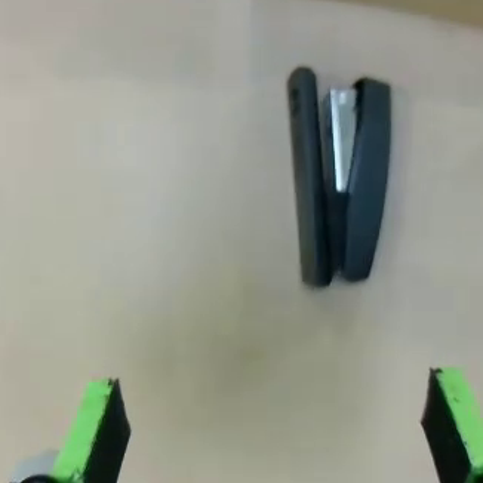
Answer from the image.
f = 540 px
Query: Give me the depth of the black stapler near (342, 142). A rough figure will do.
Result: 29 centimeters
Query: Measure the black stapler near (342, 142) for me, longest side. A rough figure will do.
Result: 10 centimeters
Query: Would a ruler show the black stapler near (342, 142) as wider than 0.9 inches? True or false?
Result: true
